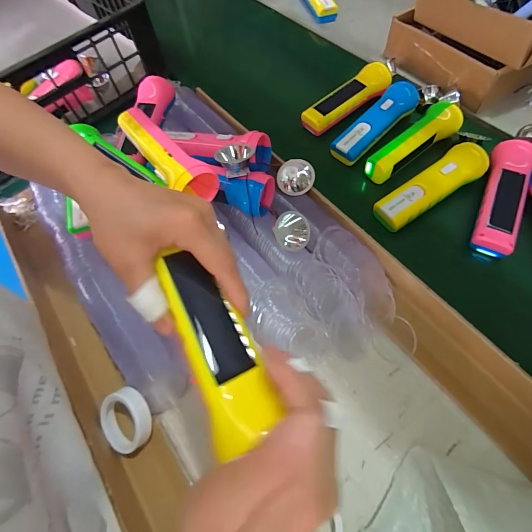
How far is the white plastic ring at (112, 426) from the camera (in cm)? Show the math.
Edges: (126, 386), (126, 455)
Actual span ≈ 6.5 cm
Span in the image = 455 − 386 = 69 px
Focal length ≈ 340 px
Depth = focal length × actual span / span in the image = 340 × 6.5 / 69 = 32.0 cm
